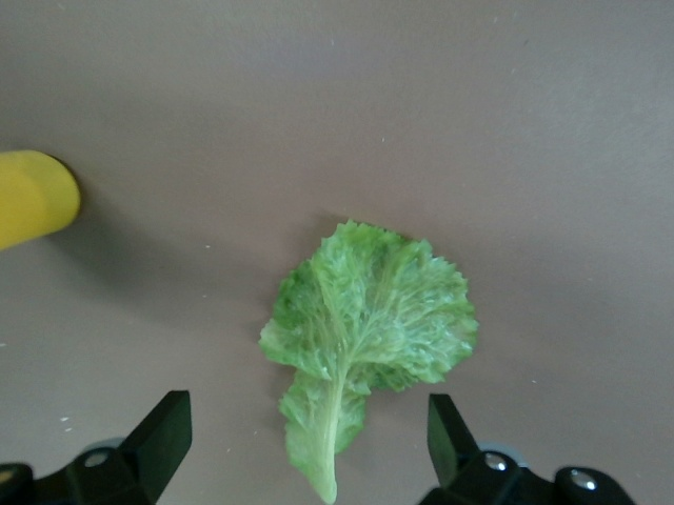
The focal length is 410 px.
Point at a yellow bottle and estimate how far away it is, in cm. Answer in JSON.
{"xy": [38, 188], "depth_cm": 20.7}
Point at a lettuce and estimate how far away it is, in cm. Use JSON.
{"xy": [373, 312], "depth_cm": 22.8}
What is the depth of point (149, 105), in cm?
21.9
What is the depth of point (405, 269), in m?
0.225
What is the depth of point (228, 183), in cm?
23.0
